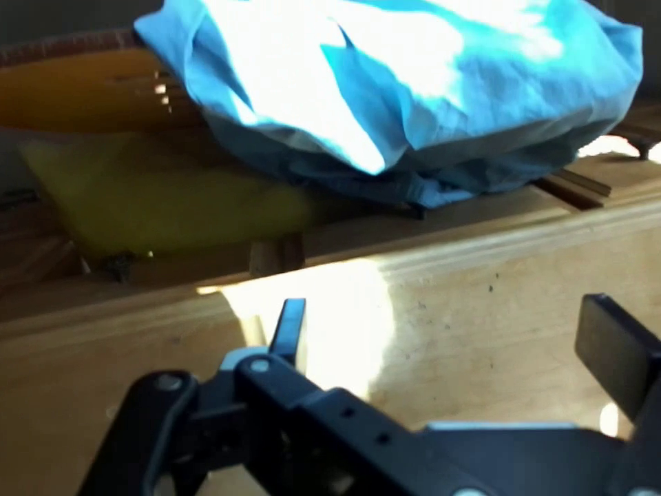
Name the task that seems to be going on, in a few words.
Possibly reaching toward the blue cloth
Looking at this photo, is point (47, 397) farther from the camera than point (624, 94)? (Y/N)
Y
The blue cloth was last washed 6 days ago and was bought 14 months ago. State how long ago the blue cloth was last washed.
6 days ago
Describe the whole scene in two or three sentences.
A bunched-up light blue cloth lies in bright sunlight at the top, next to a dull yellow, flat-looking item and an orange-brown object in shadow. Below them is a pale wooden surface with a bright patch of light on it. The black fingers of a gripper reach in from the bottom and right edges.
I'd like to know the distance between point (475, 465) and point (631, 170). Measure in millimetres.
approx. 458 millimetres
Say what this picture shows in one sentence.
It shows a black gripper in front of a light wooden surface, with a crumpled blue cloth and a yellow item beyond it.
